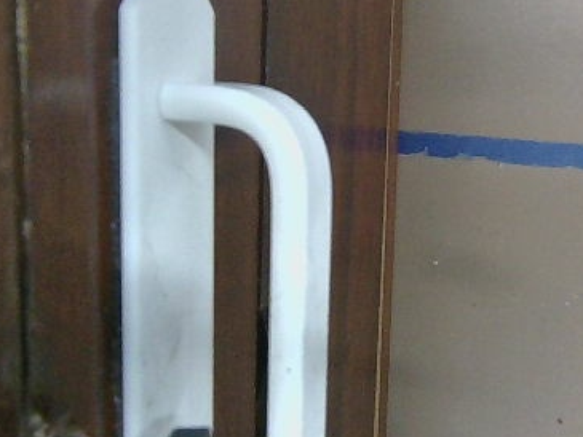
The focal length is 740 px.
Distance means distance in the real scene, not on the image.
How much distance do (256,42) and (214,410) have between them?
91 mm

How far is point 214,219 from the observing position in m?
0.175

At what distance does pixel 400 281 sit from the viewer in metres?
0.309

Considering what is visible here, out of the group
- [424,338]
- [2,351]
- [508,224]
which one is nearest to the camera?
[2,351]

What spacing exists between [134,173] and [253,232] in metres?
0.052

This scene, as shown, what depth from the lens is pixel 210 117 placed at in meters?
0.144

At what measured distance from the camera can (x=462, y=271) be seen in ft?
0.971

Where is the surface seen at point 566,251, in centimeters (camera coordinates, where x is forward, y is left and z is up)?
(27.6, -10.5, -1.3)

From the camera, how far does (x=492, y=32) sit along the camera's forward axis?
0.896ft

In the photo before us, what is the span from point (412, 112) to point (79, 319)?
0.186 metres

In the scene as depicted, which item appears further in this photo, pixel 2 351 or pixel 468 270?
pixel 468 270

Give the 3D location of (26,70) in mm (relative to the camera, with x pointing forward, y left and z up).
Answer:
(122, 42, 24)

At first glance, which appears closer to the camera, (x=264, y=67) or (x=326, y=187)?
(x=326, y=187)

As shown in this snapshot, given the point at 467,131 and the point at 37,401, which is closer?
the point at 37,401

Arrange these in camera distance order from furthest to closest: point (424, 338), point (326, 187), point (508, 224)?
point (424, 338), point (508, 224), point (326, 187)

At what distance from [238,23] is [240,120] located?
0.148 ft

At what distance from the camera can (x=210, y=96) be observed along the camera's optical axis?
0.143 m

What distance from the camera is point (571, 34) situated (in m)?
0.260

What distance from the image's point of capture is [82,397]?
14.4 centimetres

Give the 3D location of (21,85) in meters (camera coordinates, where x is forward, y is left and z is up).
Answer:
(0.122, 0.042, 0.021)

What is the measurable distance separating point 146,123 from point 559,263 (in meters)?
0.191

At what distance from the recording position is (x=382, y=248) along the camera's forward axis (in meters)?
0.294

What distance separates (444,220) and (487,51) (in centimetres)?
7.0
